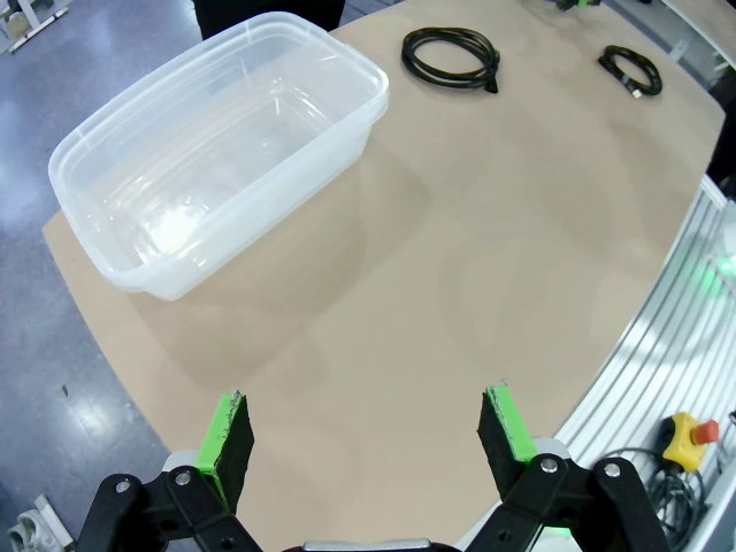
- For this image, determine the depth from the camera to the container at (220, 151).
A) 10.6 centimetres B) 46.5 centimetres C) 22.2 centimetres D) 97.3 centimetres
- B
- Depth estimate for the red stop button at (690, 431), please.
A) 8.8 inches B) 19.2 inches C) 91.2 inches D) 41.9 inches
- B
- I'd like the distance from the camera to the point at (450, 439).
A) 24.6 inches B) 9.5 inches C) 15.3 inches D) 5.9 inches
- C
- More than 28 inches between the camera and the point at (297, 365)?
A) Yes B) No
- B
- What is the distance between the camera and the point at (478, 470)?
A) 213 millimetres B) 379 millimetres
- B
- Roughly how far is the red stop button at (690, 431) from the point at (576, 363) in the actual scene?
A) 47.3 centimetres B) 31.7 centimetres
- B
